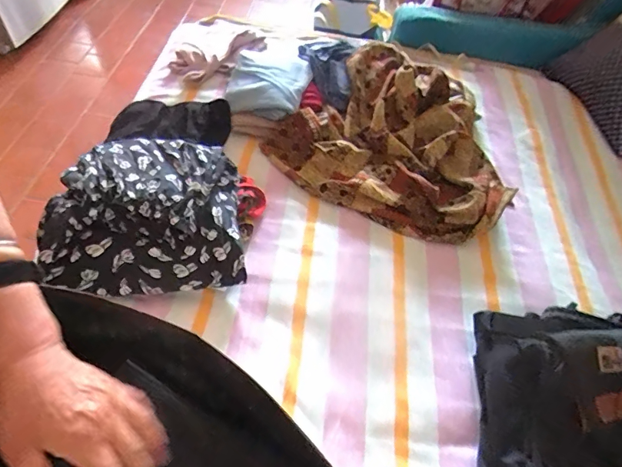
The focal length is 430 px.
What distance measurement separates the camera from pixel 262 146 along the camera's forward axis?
34.62 inches

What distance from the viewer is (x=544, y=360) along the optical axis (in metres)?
0.557

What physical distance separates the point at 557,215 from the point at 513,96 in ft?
1.042

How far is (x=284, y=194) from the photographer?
0.843 m

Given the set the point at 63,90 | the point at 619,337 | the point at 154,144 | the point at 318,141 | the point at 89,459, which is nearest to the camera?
the point at 89,459

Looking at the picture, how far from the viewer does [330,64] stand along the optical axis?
3.236 ft

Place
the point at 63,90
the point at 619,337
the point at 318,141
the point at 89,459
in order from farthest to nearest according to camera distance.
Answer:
1. the point at 63,90
2. the point at 318,141
3. the point at 619,337
4. the point at 89,459

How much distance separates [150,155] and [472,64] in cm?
85.4

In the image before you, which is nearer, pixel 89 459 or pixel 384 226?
pixel 89 459

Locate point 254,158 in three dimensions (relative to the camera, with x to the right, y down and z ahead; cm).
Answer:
(-11.5, -15.4, 88.0)

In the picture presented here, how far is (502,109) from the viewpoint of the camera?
3.331 feet

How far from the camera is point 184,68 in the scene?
3.367ft

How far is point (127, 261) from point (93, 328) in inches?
6.16

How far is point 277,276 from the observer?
73.0cm

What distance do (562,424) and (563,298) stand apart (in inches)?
10.10

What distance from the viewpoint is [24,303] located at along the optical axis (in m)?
0.348

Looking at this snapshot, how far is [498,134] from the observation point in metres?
0.993

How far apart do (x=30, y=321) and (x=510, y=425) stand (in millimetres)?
555

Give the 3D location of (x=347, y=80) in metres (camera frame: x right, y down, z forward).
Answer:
(0.080, -0.340, 0.957)

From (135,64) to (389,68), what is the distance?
57.56 inches

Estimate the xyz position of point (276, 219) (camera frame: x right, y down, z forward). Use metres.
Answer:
(-0.065, -0.026, 0.808)

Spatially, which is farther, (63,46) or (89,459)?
(63,46)
